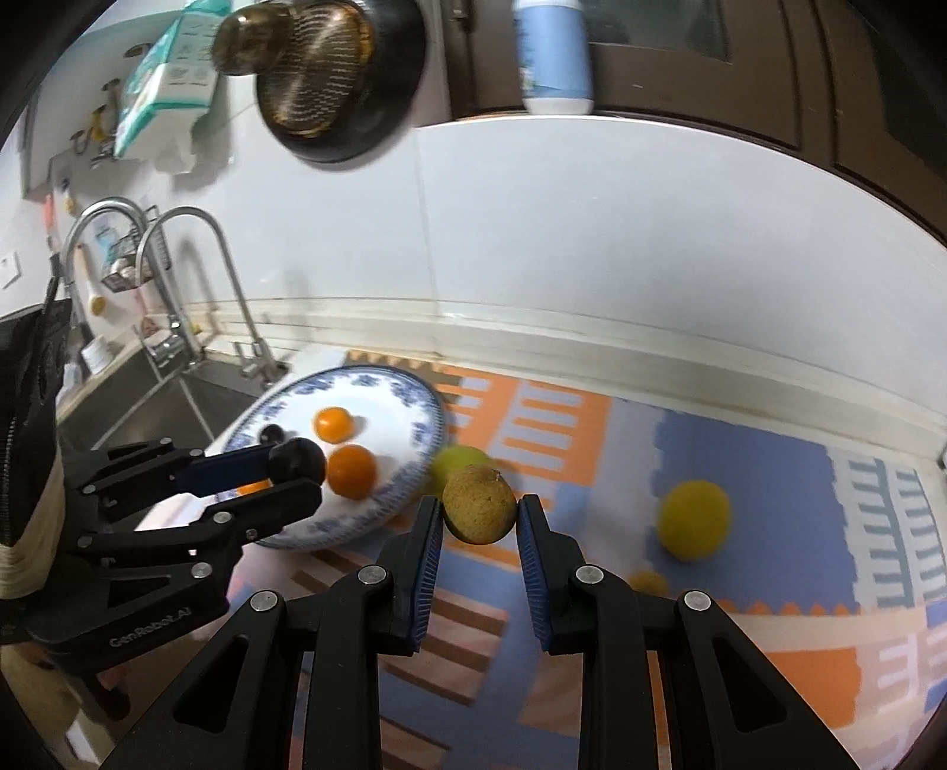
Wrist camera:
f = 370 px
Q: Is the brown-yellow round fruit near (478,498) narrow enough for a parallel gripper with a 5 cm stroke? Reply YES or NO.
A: YES
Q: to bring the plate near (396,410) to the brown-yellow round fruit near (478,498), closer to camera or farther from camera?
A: Closer
